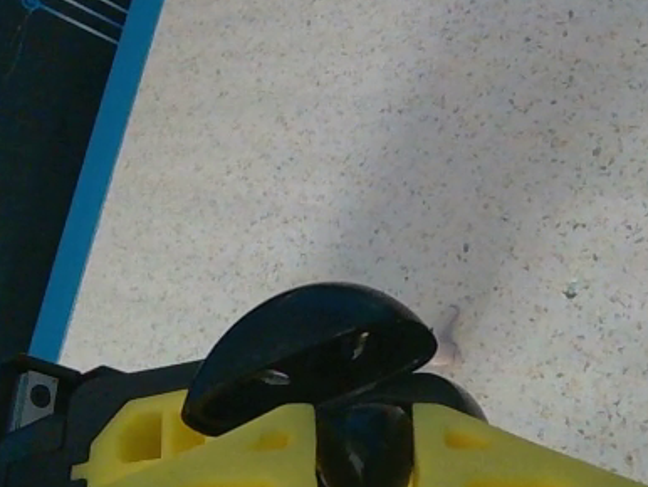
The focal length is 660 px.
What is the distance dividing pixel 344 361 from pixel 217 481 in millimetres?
44

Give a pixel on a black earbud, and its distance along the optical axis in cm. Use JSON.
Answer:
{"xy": [373, 450], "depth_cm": 8.3}

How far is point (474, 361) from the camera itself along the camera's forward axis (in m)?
0.34

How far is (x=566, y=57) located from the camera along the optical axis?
1.133 feet

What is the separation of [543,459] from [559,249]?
0.27 meters

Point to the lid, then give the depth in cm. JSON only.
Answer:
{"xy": [308, 351], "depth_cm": 11.0}

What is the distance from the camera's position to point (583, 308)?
31.2 centimetres

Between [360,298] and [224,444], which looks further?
[360,298]

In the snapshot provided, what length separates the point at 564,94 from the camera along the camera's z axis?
34.2cm

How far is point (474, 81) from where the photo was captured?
382mm

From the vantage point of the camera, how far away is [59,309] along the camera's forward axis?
0.67m

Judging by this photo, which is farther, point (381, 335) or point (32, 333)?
point (32, 333)

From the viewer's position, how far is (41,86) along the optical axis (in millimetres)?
661

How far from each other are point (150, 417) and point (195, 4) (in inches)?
21.22

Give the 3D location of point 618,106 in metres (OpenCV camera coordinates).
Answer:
(0.149, -0.069, 0.321)

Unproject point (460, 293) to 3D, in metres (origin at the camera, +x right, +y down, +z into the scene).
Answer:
(0.075, 0.027, 0.358)

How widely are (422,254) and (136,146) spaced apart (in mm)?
346

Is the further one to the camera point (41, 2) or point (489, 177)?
point (41, 2)

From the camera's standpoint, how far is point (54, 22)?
663 millimetres
